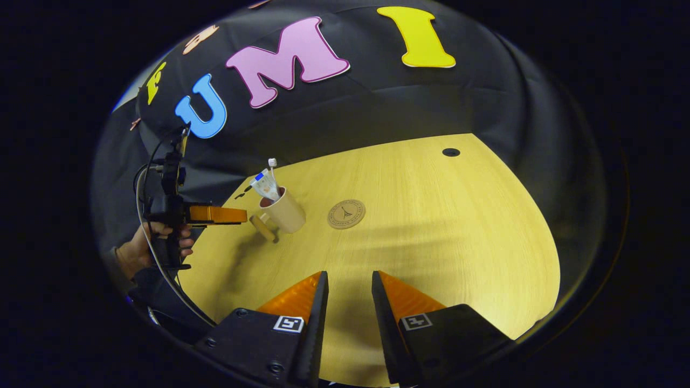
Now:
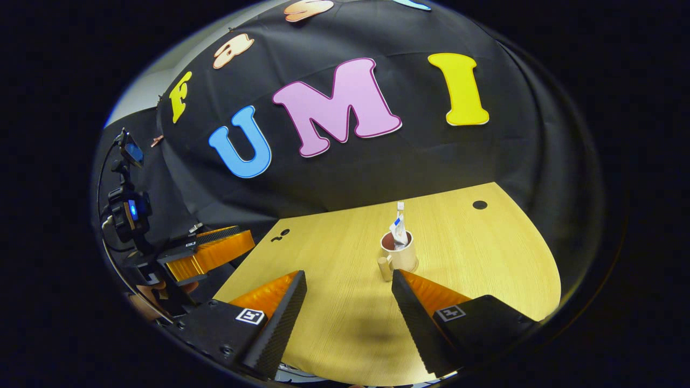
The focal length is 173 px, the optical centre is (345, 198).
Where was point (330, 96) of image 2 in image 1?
[275, 51]
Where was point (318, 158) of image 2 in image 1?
[268, 107]
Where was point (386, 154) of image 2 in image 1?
[336, 98]
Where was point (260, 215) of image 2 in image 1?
[228, 175]
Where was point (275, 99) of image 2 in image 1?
[227, 64]
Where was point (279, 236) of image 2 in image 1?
[243, 193]
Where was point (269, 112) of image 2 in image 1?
[223, 75]
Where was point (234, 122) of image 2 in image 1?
[194, 90]
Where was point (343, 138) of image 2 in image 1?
[289, 85]
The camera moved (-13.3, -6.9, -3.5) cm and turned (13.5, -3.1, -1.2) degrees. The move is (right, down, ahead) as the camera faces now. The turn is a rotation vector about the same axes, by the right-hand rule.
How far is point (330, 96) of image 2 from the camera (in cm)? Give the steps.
Same point in image 1: (275, 51)
Lens distortion: too large to triangulate
Depth ≈ 44.2 cm
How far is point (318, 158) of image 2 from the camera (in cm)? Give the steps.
Same point in image 1: (268, 107)
Lens distortion: too large to triangulate
Depth ≈ 60.5 cm
